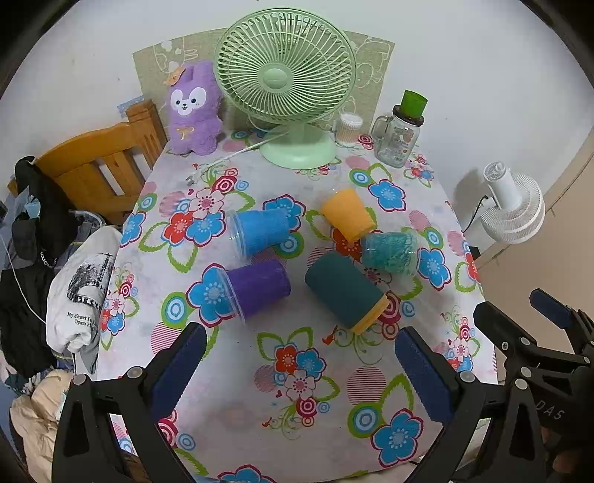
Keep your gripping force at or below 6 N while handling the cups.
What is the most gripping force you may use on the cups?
I may use at most 6 N on the cups.

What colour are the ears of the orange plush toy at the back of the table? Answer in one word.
Purple

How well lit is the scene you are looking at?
Bright and evenly lit

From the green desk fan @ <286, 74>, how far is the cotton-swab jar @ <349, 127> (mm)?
265 mm.

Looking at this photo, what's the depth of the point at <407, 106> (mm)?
354 mm.

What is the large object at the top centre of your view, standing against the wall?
A pale green fan

